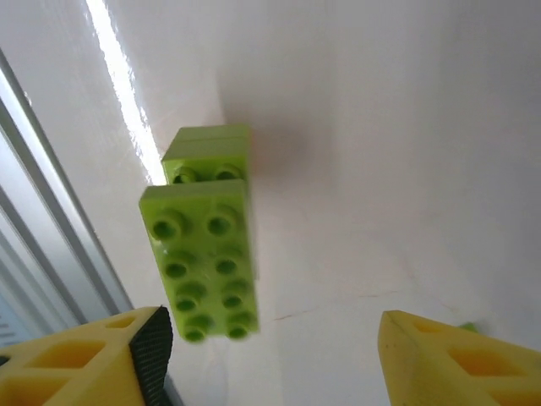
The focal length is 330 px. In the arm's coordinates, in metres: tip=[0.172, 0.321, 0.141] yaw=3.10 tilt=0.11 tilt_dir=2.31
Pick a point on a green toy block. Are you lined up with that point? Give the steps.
Green toy block: at (196, 224)
Where the gripper would land: (257, 150)
Gap right in the image ≈ -0.022 m
Gap up in the image ≈ 0.018 m, ignoring height (the point only appears below the landing spot because of the viewpoint)
Image right, in the arm's axes = (cos(yaw), sin(yaw)) = (cos(3.10), sin(3.10)) = (-0.999, 0.042)
Image up, in the arm's axes = (-sin(yaw), cos(yaw)) = (-0.042, -0.999)
Move = gap right × image right + gap up × image up = -0.022 × (-0.999, 0.042) + 0.018 × (-0.042, -0.999) = (0.021, -0.019) m
New position = tip + move = (0.172, 0.321) + (0.021, -0.019) = (0.193, 0.302) m
Length of the move = √(0.021² + (-0.019)²) = 0.028 m
Lined up (within 0.02 m)? 0.028 ≥ 0.02, so no
